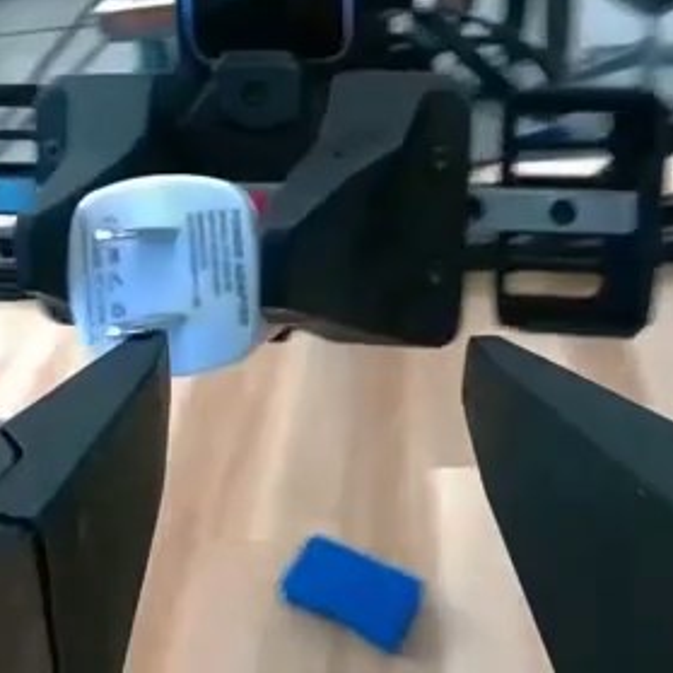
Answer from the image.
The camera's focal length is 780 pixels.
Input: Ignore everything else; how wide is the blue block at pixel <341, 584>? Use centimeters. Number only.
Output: 3.2
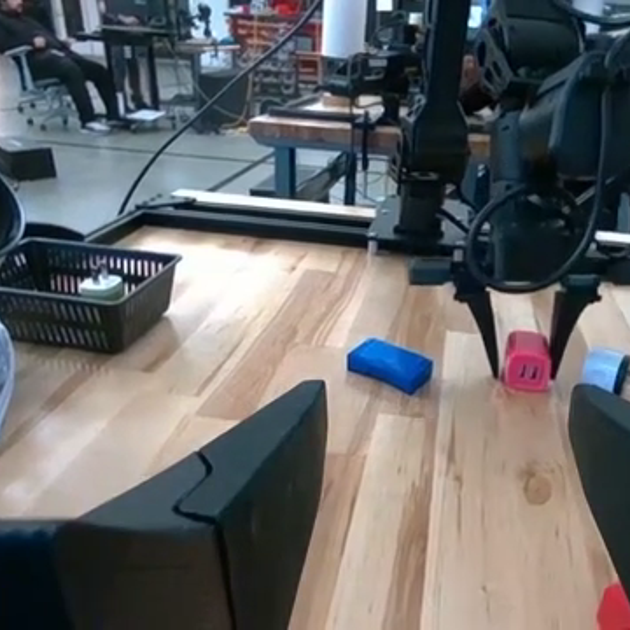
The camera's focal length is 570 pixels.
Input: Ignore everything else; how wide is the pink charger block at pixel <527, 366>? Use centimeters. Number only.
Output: 3.5
